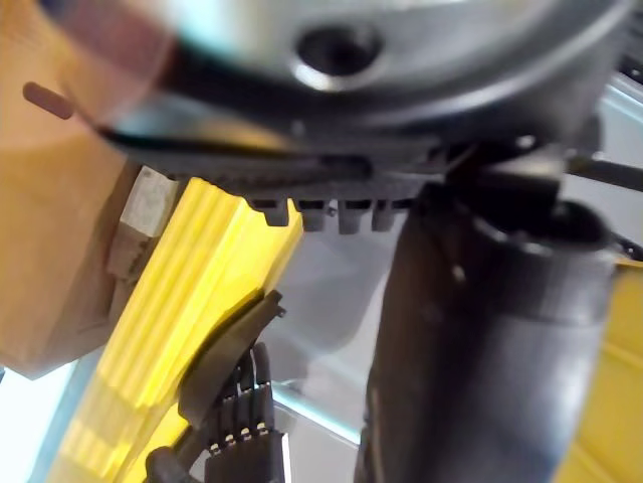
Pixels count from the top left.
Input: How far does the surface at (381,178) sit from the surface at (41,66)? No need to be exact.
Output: 23 inches.
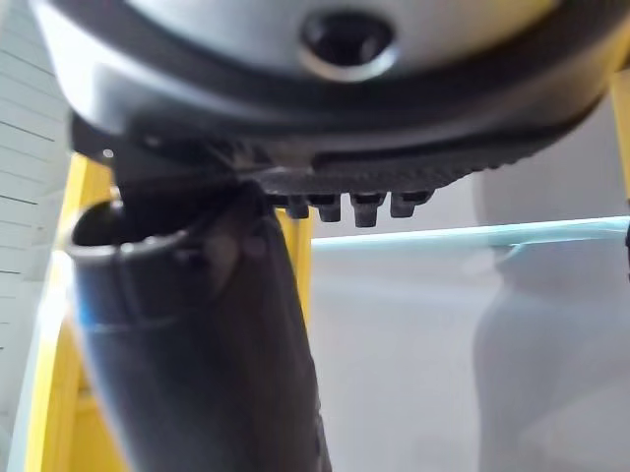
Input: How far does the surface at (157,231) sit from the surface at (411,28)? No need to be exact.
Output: 2 inches.
